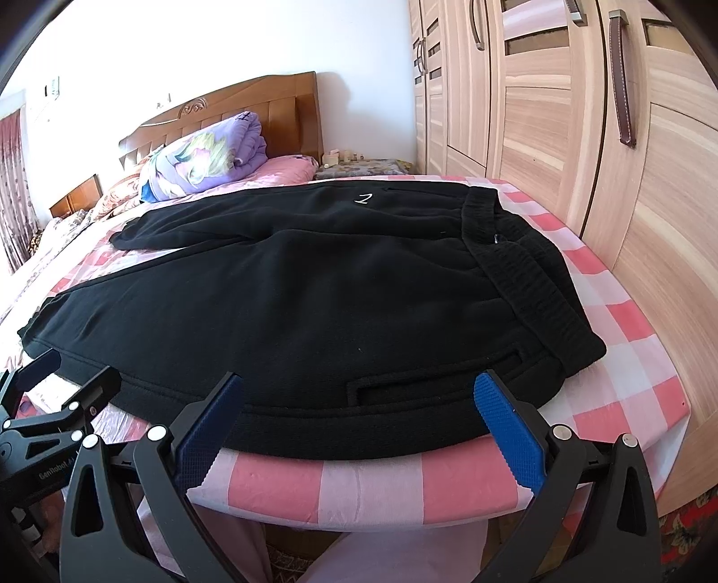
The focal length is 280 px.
**Question:** Find the distance between the spot at pixel 151,136 and the camera. Roughly is fine. Use a full sentence.
**Answer:** The spot at pixel 151,136 appears at a camera distance of 56 inches.

**Question:** Tell me: the spot at pixel 536,184 or the spot at pixel 409,111, which is nearer the camera? Use a full sentence.
**Answer:** Of the spot at pixel 536,184 and the spot at pixel 409,111, the shallower in depth is the spot at pixel 536,184.

**Question:** What's the depth of the spot at pixel 288,241 in this frame? Roughly is fine. Use a full sentence.
**Answer:** Measured from the camera, the spot at pixel 288,241 is 11 inches away.

**Question:** What distance separates the spot at pixel 409,111 from the spot at pixel 350,405? Roughly is fine. Use a full sentence.
**Answer:** The vector from the spot at pixel 409,111 to the spot at pixel 350,405 has a length of 73 inches.

